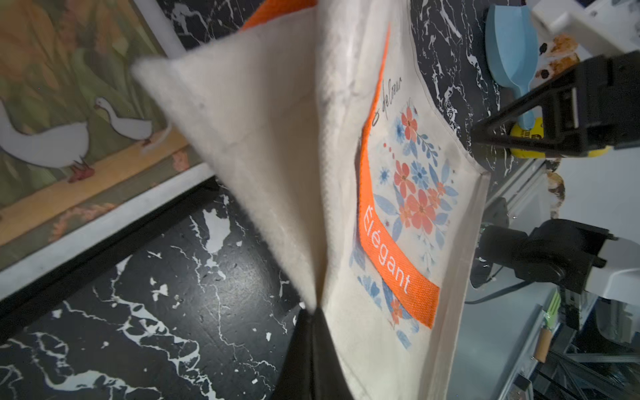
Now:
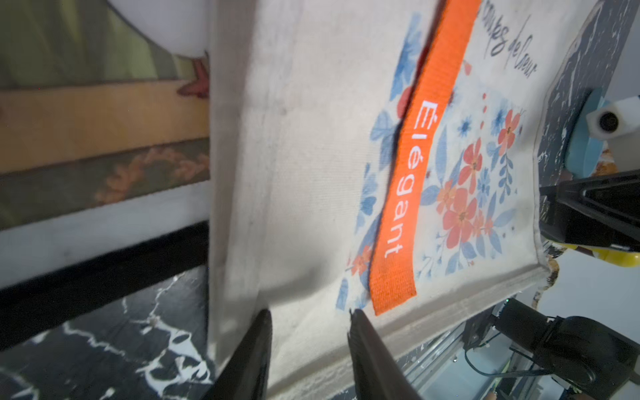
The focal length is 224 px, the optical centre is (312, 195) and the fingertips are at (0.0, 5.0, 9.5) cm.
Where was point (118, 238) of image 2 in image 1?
[63, 256]
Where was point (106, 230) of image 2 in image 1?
[56, 253]
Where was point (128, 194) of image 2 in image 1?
[62, 234]
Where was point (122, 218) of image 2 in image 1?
[62, 246]
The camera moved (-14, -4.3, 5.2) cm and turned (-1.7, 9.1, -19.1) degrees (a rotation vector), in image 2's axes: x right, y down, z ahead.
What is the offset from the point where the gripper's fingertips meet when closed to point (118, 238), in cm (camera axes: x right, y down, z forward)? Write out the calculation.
In image 1: (63, 256)
Lens distortion: small
Without the rotation = (63, 256) rotated by (1.7, -9.1, 19.1) degrees = (-41, 151)
Parallax in x = -41 - 118 = -159 px
Pixels from centre = -41 - 312 = -353 px
Depth = (focal length * move right - pixels from centre * move ahead) / parallax = (224 * (-14) - (-353) * 5.2) / (-159) = (-3136 - (-1835.6)) / (-159) = -1300.4 / (-159) = 8.2 cm
Right of the camera = (x - centre x) * depth / focal length = (118 - 312) * 8.2 / 224 = -7.1 cm
Down from the camera = (y - centre y) * depth / focal length = (238 - 195) * 8.2 / 224 = 1.6 cm
Offset = (right, down, depth) - fingertips = (-7.1, 1.6, 8.2) - (0.0, 5.0, 9.5) = (-7.1, -3.4, -1.3) cm
Would closing now pinch that exact spot? no
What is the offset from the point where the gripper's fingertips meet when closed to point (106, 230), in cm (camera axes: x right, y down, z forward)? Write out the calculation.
In image 1: (56, 253)
Lens distortion: small
Without the rotation = (56, 253) rotated by (1.7, -9.1, 19.1) degrees = (-50, 145)
Parallax in x = -50 - 106 = -156 px
Pixels from centre = -50 - 312 = -362 px
Depth = (focal length * move right - pixels from centre * move ahead) / parallax = (224 * (-14) - (-362) * 5.2) / (-156) = (-3136 - (-1882.4)) / (-156) = -1253.6 / (-156) = 8.0 cm
Right of the camera = (x - centre x) * depth / focal length = (106 - 312) * 8.0 / 224 = -7.4 cm
Down from the camera = (y - centre y) * depth / focal length = (230 - 195) * 8.0 / 224 = 1.2 cm
Offset = (right, down, depth) - fingertips = (-7.4, 1.2, 8.0) - (0.0, 5.0, 9.5) = (-7.4, -3.8, -1.5) cm
Would closing now pinch that exact spot? no
